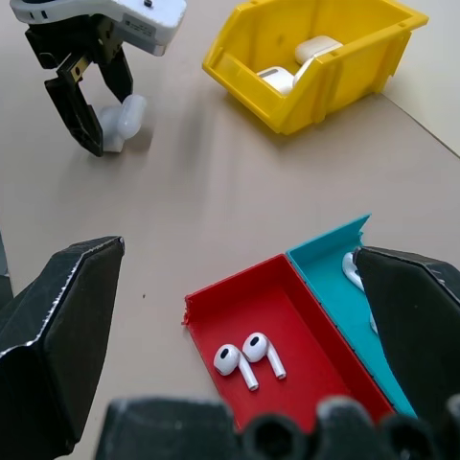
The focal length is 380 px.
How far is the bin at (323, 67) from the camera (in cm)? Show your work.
Physical span ~ 19.0 cm
Edges: (203, 67), (396, 67)
Span in the image = 396 - 203 = 193 px
Distance from the camera = focal length * physical span / span in the image = 380 * 19.0 / 193 = 37.4 cm
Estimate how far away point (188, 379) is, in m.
0.226
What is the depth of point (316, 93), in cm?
32.9
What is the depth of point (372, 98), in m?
0.390
